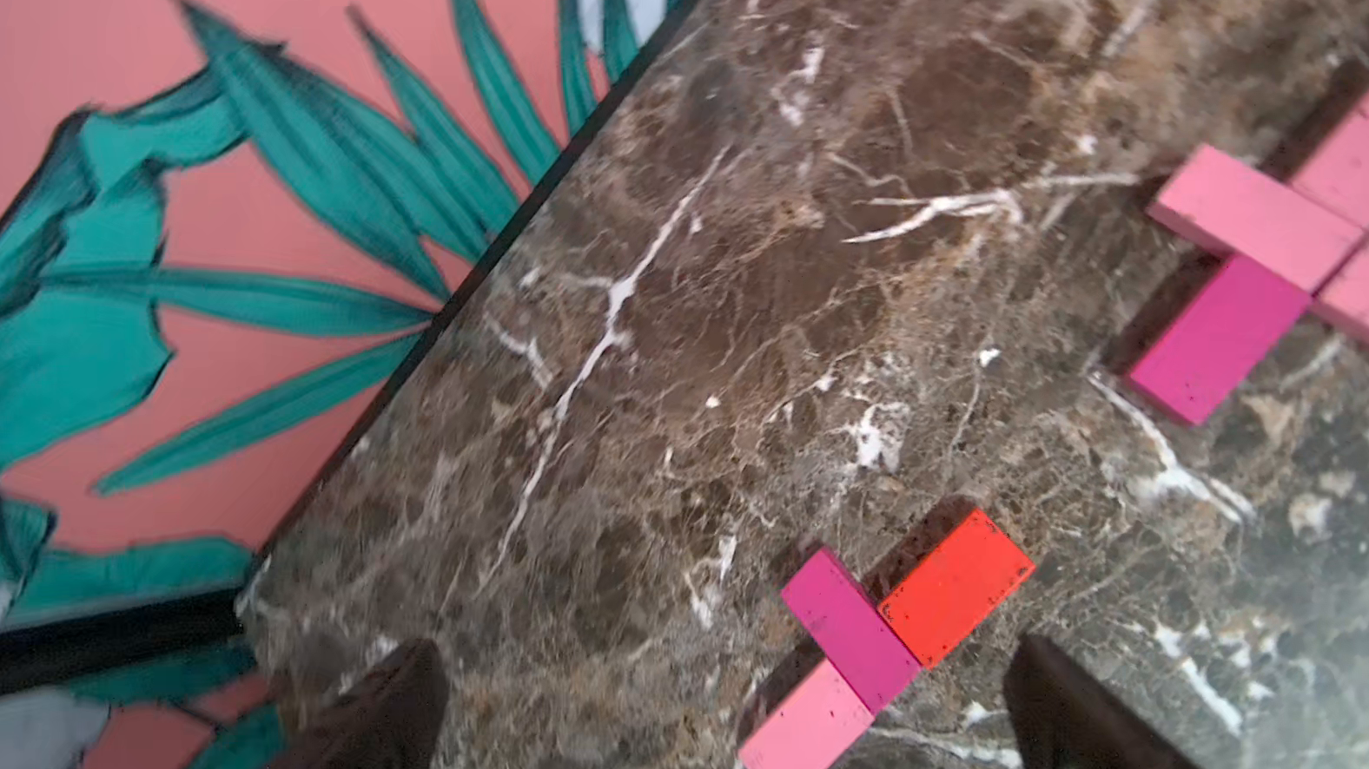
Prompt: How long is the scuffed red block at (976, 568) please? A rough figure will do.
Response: 6 cm

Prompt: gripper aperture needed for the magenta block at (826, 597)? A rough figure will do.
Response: 3 cm

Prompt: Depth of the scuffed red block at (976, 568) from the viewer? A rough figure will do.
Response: 24 cm

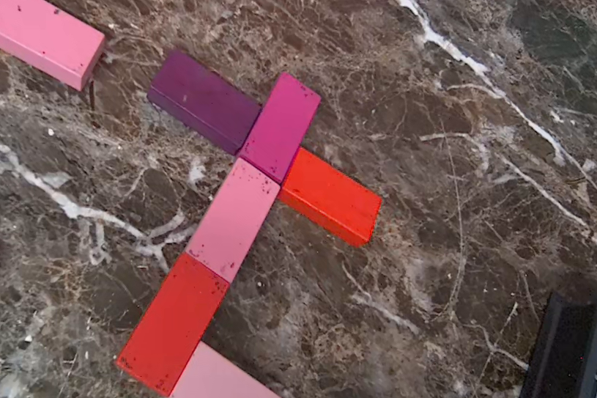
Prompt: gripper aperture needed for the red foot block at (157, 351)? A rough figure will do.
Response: 3 cm

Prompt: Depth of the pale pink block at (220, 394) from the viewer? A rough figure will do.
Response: 24 cm

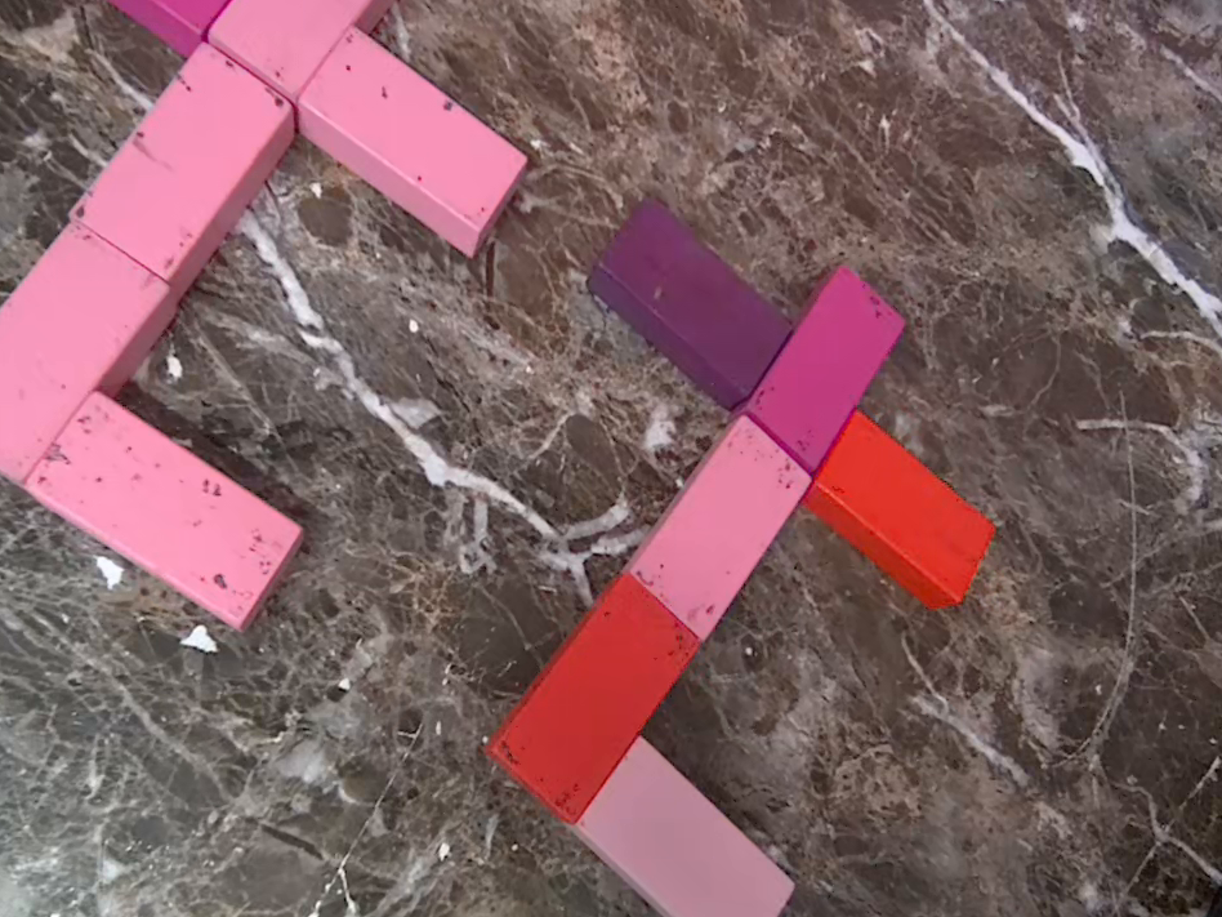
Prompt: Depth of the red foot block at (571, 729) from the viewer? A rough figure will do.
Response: 24 cm

